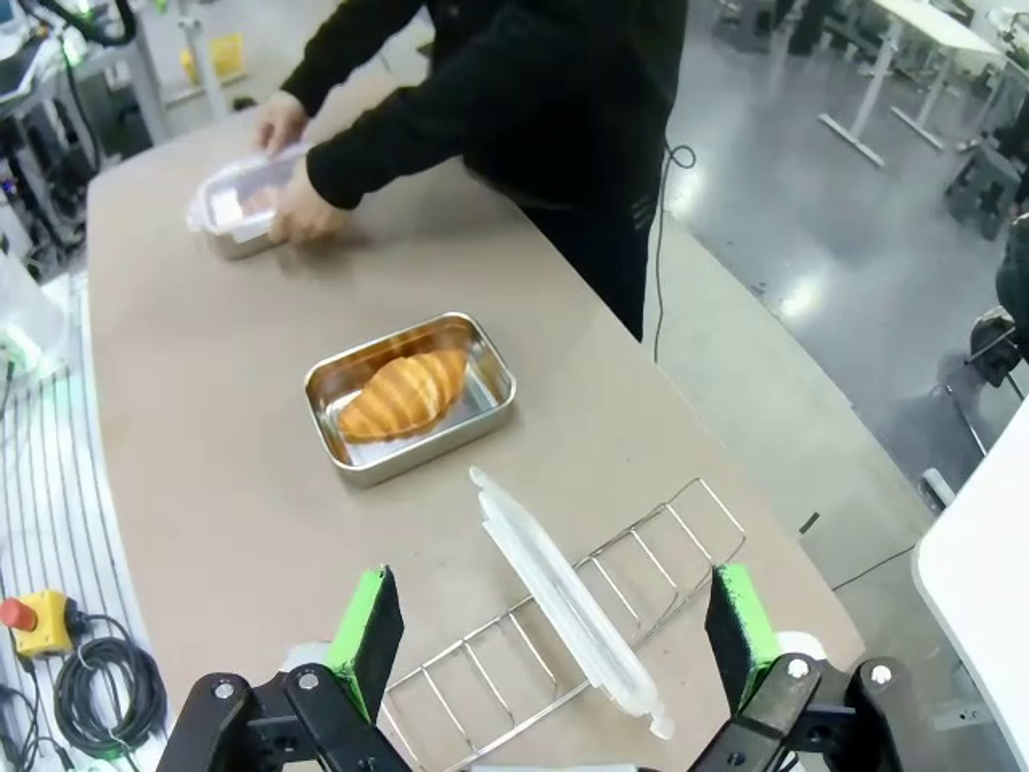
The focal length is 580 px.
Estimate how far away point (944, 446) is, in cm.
163.0
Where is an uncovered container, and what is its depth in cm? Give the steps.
Location: (338, 378)
Endpoints: (320, 434), (501, 357)
Size in the image = √((501 − 320)² + (434 − 357)²) = 197 px
True size ≈ 19.5 cm
Depth = focal length × true size / size in the image = 580 × 19.5 / 197 = 57.4 cm
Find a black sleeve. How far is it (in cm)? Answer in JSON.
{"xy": [541, 47], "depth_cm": 50.7}
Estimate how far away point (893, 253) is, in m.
2.155
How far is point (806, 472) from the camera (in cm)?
155.0
